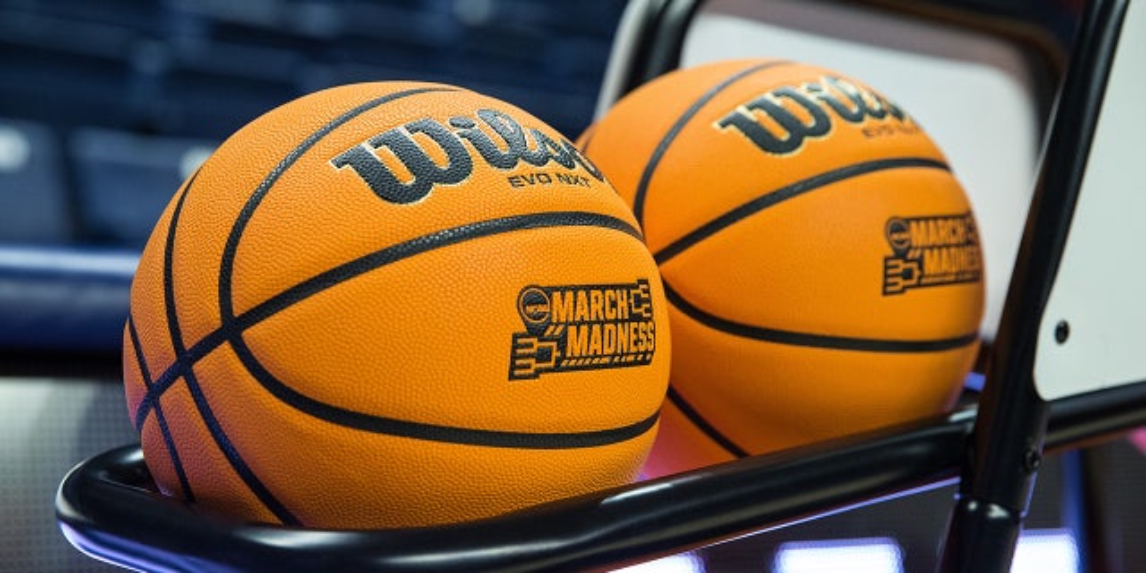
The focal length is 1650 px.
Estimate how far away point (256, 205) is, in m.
0.744
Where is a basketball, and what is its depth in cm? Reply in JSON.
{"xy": [393, 319], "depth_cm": 72.4}
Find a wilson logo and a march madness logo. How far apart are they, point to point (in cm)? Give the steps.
Wilson logo: at (448, 153), depth ≈ 75.8 cm
March madness logo: at (582, 328), depth ≈ 75.0 cm
Offset across the image ≈ 10.1 cm
Depth offset = 75.8 - 75.0 = 0.8 cm
Total distance = √(offset across the image² + depth offset²) = √(10.1² + 0.8²) = 10.1 cm
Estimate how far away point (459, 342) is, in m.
0.727
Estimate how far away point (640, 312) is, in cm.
77.7
